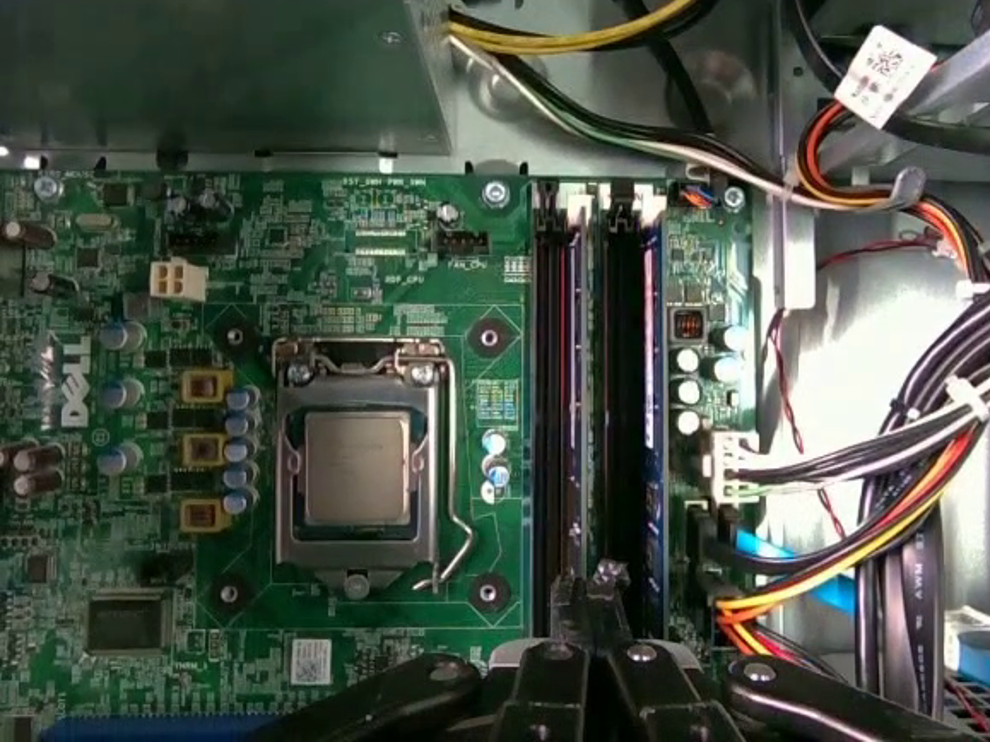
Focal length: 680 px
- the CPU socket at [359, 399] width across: 0.045 meters
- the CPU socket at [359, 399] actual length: 0.074 meters
